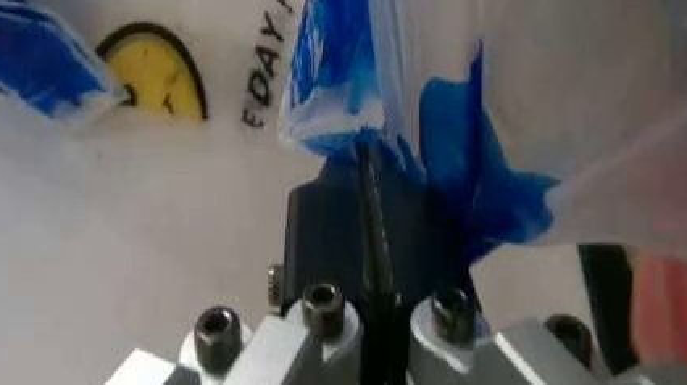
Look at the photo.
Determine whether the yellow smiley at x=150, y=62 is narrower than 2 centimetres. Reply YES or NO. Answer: NO
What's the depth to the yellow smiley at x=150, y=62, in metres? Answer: approximately 0.309 metres
